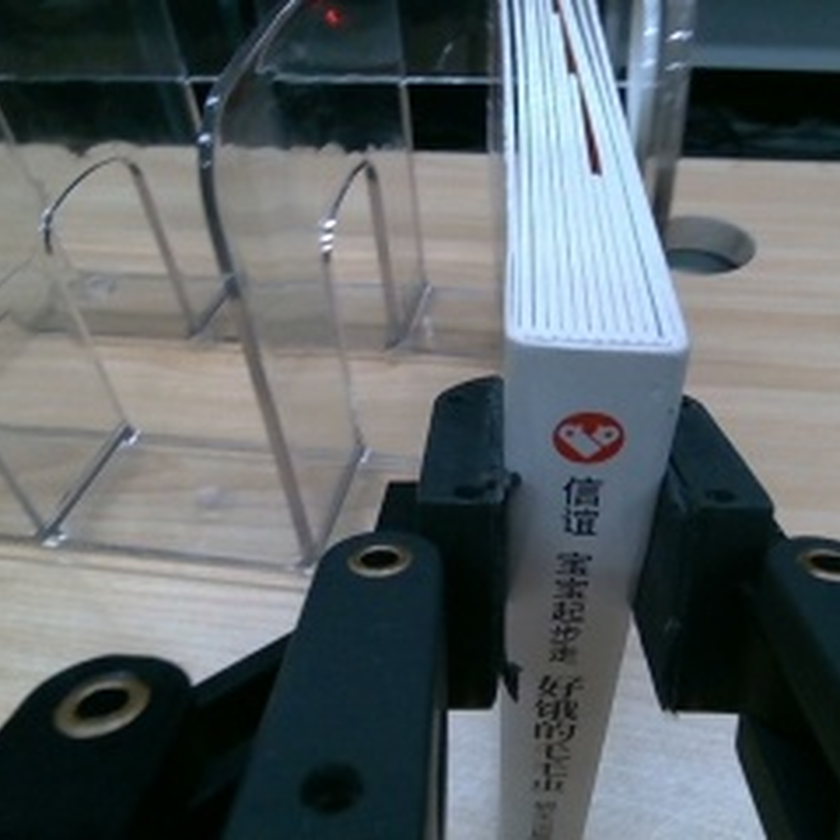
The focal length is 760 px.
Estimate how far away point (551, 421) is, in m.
0.073
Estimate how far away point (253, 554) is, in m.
0.215
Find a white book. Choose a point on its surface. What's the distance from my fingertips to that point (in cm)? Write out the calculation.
Where the fingertips would meet: pixel (559, 464), depth ≈ 11.2 cm
White book: pixel (596, 327), depth ≈ 6.9 cm
Forward = object depth - fingertip depth = 6.9 - 11.2 = -4.3 cm
Right of the fingertips ≈ 0.0 cm
Down from the fingertips ≈ -1.5 cm
Total distance = √(forward² + right² + down²) = √((-4.3)² + 0.0² + (-1.5)²) = 4.6 cm
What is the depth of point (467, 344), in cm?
28.4
